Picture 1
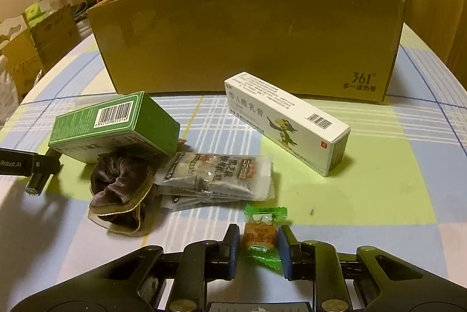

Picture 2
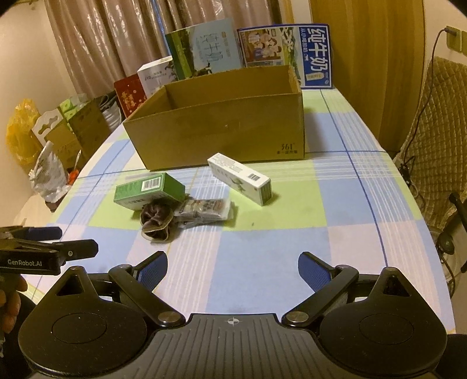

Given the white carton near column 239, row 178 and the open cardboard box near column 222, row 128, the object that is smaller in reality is the white carton.
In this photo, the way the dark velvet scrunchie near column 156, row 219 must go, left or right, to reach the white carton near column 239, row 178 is right.
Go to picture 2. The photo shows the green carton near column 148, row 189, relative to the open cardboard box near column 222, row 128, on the left.
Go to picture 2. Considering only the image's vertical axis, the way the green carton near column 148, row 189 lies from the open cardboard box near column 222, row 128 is down.
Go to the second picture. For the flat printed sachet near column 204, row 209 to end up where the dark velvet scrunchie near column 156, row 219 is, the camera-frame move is 6.7 cm left, 1.4 cm down and 1.4 cm back.
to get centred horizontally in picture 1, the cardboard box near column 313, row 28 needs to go left.
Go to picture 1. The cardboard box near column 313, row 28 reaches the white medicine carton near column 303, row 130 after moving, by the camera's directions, 1.7 cm left, 9.9 cm down and 1.9 cm back.
